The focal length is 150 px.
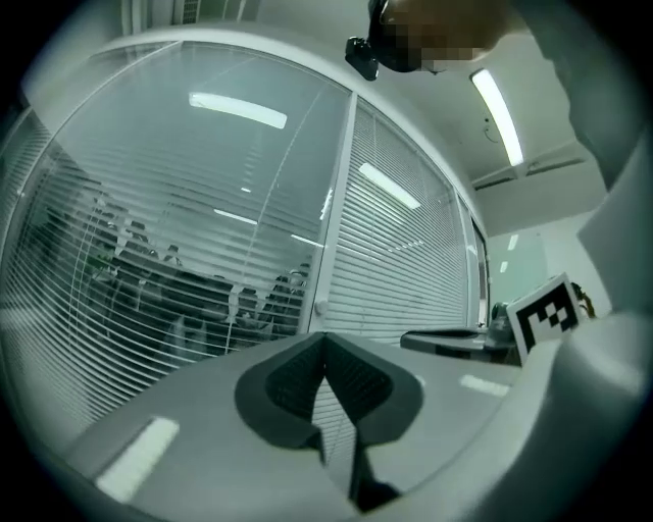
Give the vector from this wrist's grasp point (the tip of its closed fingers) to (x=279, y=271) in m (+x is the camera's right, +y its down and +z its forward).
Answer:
(-0.110, -0.027, 0.212)

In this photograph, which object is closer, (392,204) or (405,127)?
(392,204)

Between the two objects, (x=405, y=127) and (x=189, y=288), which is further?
(x=405, y=127)

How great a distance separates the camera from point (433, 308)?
1.942ft

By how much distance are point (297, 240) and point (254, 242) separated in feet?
0.317

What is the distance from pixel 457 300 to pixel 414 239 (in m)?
0.558

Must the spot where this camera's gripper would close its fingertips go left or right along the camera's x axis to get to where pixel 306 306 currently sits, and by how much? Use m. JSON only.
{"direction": "left", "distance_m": 0.052}

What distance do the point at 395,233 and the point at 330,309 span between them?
1.212 feet

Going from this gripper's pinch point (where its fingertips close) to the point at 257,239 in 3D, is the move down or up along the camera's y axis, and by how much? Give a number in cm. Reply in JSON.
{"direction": "up", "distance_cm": 9.8}

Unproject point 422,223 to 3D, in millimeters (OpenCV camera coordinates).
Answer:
(464, -174, 663)

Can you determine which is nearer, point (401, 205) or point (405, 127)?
point (401, 205)

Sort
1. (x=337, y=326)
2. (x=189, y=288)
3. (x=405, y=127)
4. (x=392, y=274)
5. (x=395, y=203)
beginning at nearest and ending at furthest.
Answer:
(x=189, y=288) < (x=337, y=326) < (x=392, y=274) < (x=395, y=203) < (x=405, y=127)

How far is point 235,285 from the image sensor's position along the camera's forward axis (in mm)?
274

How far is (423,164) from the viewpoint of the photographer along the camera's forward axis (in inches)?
35.14

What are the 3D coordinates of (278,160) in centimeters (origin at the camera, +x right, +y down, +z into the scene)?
(-13.1, -26.8, 36.3)

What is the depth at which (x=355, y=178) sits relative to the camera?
0.494 m

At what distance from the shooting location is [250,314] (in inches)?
10.95

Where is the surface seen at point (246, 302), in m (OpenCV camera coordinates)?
(-0.159, 0.085, 0.279)

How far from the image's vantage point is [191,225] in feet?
0.811

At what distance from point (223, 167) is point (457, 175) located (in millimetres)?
2408

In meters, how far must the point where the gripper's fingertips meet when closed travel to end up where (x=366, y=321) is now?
0.338

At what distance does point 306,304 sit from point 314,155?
0.433m

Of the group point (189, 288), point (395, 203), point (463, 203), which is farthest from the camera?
point (463, 203)

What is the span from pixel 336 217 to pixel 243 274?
0.255m

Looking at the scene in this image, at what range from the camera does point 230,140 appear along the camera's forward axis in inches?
11.97

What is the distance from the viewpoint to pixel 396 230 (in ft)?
1.776

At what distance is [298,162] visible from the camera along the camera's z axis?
391mm
